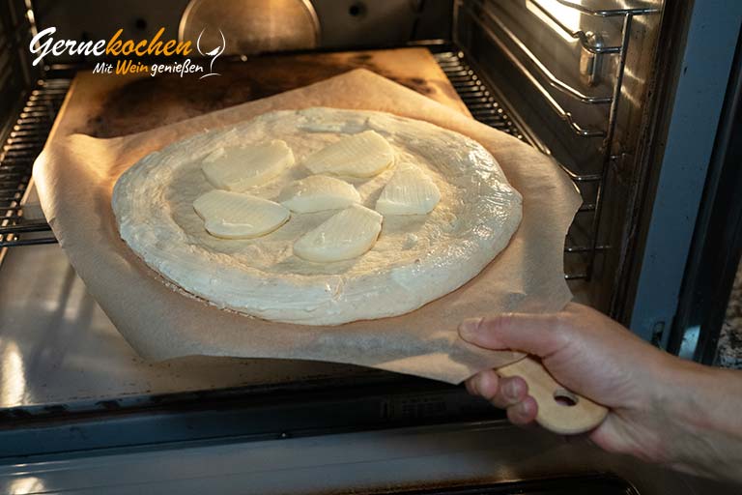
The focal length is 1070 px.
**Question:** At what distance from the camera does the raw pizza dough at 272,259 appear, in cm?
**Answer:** About 75.8 cm

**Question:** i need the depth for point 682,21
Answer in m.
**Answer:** About 0.686 m

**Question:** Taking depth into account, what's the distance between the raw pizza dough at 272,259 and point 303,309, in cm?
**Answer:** About 6.8 cm

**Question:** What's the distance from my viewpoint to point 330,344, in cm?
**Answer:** About 68.7 cm

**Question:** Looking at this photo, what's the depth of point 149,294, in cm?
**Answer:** About 72.6 cm

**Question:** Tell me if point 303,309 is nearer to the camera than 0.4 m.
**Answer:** No

